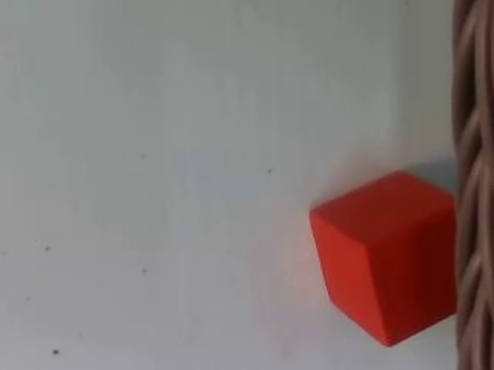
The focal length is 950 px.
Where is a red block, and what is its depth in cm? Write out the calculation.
Pixel: (389, 254)
Edges: (377, 176), (414, 334)
Size in pixels = √((414 - 377)² + (334 - 176)²) = 162 px
Real size ≈ 4.2 cm
Distance from the camera = focal length · real size / size in pixels = 950 · 4.2 / 162 = 24.6 cm
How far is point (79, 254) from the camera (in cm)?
22.7
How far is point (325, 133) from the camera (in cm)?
24.9
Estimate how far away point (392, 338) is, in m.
0.23
